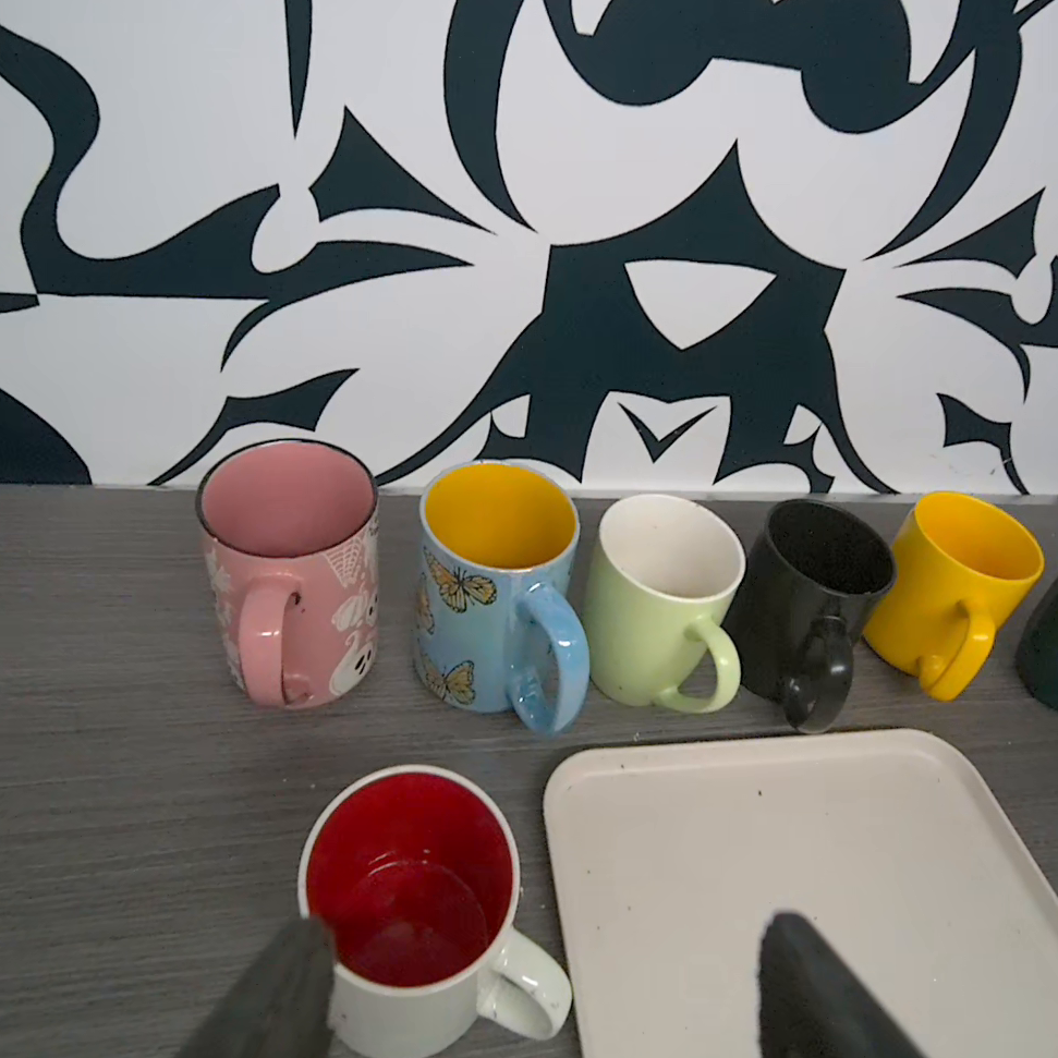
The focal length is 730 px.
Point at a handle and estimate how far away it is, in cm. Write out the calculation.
Position in the image: (522, 987)
Edges: (488, 965), (566, 1017)
Apparent size = √((566 - 488)² + (1017 - 965)²) = 94 px
Real size ≈ 3.6 cm
Distance = focal length × real size / apparent size = 730 × 3.6 / 94 = 28.0 cm
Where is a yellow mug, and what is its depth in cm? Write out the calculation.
Position in the image: (936, 610)
Edges: (895, 666), (998, 508)
Apparent size = √((998 - 895)² + (666 - 508)²) = 189 px
Real size ≈ 12.0 cm
Distance = focal length × real size / apparent size = 730 × 12.0 / 189 = 46.3 cm
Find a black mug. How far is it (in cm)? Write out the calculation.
Position in the image: (805, 642)
Edges: (768, 698), (844, 510)
Apparent size = √((844 - 768)² + (698 - 510)²) = 203 px
Real size ≈ 12.2 cm
Distance = focal length × real size / apparent size = 730 × 12.2 / 203 = 43.9 cm
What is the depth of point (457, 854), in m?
0.338
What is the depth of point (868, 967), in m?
0.361
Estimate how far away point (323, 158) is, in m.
0.450
